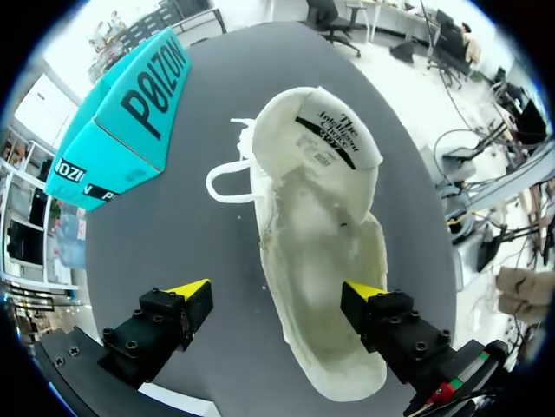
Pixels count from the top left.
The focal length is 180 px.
- Which sits further from the lens, the surface at <431, 158> or the surface at <245, 72>?
- the surface at <431, 158>
- Need the farther of the surface at <207, 321> and the surface at <175, 241> from the camera.
- the surface at <175, 241>
- Which sits further from the lens, the surface at <148, 238> or the surface at <391, 225>?
- the surface at <148, 238>
- Q: distance between the surface at <148, 238> and the surface at <207, 321>?
- approximately 0.150 metres
